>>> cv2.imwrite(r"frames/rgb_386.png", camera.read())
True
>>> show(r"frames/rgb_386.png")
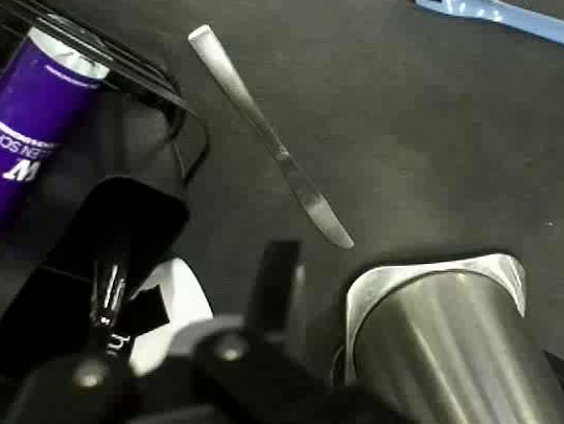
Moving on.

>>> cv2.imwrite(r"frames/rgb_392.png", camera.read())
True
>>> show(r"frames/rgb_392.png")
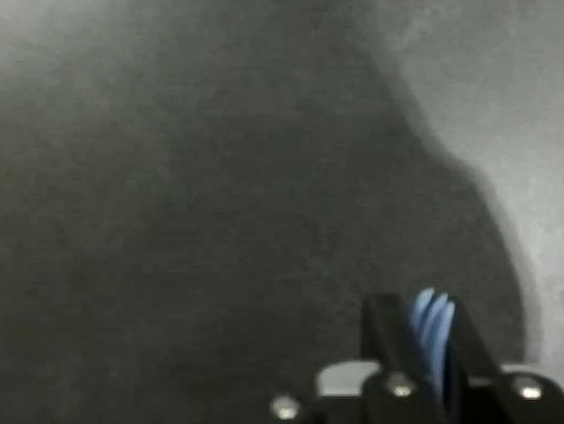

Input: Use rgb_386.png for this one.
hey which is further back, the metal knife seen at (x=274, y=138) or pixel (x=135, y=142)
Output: The metal knife seen at (x=274, y=138).
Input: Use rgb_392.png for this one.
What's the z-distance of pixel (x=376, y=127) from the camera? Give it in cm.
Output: Approx. 19.8 cm.
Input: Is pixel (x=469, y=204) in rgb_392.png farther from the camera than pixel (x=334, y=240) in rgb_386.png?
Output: No.
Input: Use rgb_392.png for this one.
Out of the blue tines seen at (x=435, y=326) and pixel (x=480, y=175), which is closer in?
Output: The blue tines seen at (x=435, y=326).
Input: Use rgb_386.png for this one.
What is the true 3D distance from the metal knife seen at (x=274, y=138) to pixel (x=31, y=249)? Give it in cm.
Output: Approx. 20.1 cm.
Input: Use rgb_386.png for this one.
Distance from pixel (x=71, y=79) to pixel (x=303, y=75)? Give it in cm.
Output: Approx. 17.5 cm.
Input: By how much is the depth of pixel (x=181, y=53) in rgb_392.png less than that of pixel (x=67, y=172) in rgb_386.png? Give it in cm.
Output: 24.2 cm.
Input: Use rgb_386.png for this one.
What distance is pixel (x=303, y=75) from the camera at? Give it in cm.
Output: Approx. 54.9 cm.
